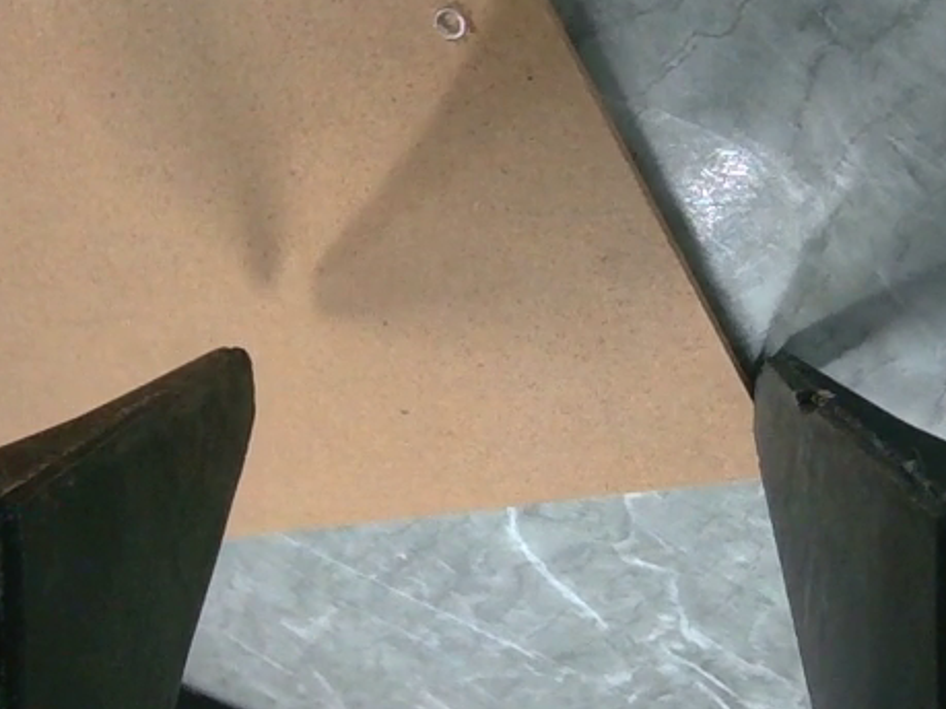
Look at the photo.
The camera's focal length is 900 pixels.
<question>On which side, left or right, of the fingers is the brown backing board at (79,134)? Tell me briefly.</question>
<answer>Left.</answer>
<question>How far forward, along the gripper's axis, is the brown backing board from the tips of the jaws? (Unit: cm) Tell me briefly.</question>
<answer>Something like 2.8 centimeters.</answer>
